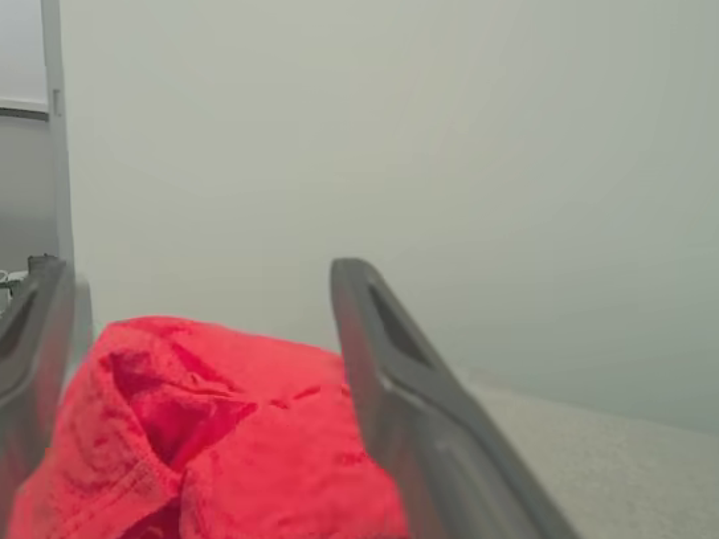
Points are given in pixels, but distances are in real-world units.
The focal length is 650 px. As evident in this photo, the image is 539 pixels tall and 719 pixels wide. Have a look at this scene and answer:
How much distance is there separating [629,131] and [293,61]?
346 millimetres

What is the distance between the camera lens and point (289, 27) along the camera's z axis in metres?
0.708

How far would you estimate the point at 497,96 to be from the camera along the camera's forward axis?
702mm

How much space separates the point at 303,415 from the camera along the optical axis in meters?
0.252

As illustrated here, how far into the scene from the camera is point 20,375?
7.6cm

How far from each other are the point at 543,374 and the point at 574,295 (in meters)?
0.102

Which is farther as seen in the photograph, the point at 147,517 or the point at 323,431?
the point at 323,431

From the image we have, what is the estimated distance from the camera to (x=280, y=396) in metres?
0.280

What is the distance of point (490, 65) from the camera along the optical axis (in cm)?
69.1

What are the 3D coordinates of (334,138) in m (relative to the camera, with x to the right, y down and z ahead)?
(-0.028, -0.149, 0.747)

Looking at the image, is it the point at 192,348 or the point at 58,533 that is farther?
the point at 192,348

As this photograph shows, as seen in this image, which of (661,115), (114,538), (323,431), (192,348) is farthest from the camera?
(661,115)

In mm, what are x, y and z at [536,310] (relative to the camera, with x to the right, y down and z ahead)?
(191, 44, 780)

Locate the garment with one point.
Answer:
(201, 468)

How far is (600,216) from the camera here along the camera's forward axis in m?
0.729

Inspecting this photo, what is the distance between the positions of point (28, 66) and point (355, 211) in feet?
9.197

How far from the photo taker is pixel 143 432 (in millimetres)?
219

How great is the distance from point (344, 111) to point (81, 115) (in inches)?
13.71
